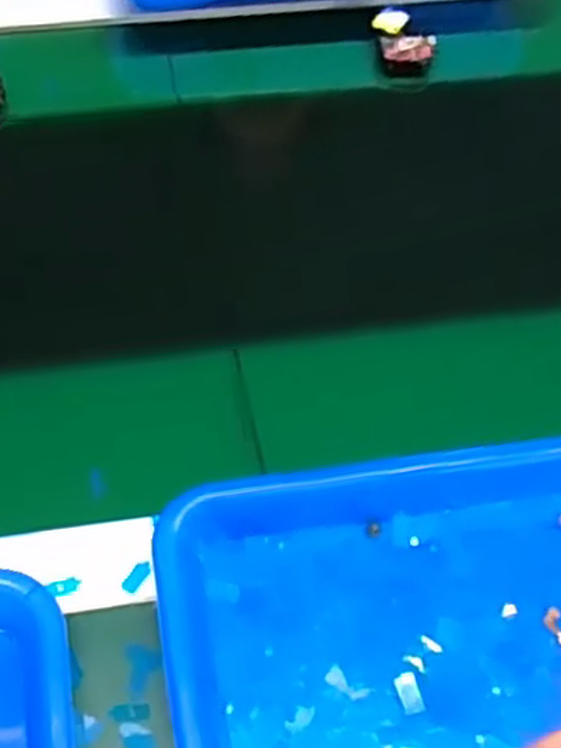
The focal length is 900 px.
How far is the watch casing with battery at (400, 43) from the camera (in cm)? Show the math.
Opposite edges: (403, 9), (403, 78)
True size ≈ 4.9 cm
Size in the image = 78 − 9 = 69 px
Distance from the camera = focal length × true size / size in the image = 900 × 4.9 / 69 = 63.9 cm
